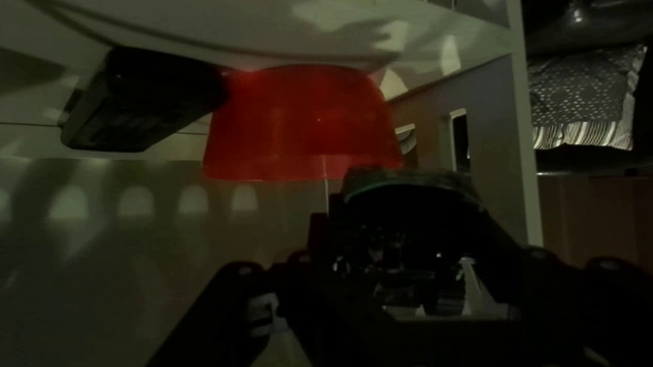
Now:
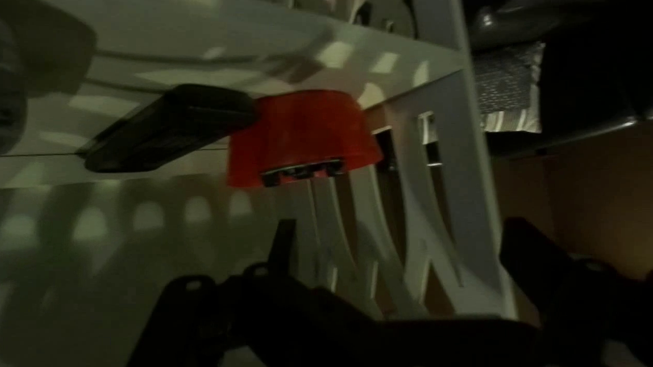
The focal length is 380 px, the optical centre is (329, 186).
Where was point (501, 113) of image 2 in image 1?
[584, 124]
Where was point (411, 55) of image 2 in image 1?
[432, 26]
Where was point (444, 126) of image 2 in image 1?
[481, 129]
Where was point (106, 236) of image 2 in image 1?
[86, 218]
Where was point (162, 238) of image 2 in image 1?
[149, 228]
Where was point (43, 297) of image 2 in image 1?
[9, 277]
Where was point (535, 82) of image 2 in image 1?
[631, 91]
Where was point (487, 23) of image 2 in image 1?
[578, 19]
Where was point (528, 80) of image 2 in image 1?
[622, 88]
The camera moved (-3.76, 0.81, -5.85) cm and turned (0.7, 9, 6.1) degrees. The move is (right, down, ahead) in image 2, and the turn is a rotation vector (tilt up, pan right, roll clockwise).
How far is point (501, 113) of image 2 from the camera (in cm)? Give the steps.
Same point in image 1: (584, 124)
Lens distortion: small
Corrected for the turn = (584, 124) rotated by (-0.7, -9, -6.1) degrees = (498, 112)
Parallax in x = 498 - 501 = -3 px, too small to triangulate
Depth ~ 144.3 cm
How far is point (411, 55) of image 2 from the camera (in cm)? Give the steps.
Same point in image 1: (432, 26)
Lens distortion: small
Corrected for the turn = (432, 26) rotated by (-0.7, -9, -6.1) degrees = (353, 29)
Parallax in x = 353 - 411 = -58 px
Pixels from centre = 353 - 329 = 24 px
Depth = (focal length * move right - pixels from centre * move ahead) / parallax = (380 * (-3.76) - 24 * (-5.85)) / (-58) = (-1428.8 - (-140.4)) / (-58) = -1288.4 / (-58) = 22.2 cm
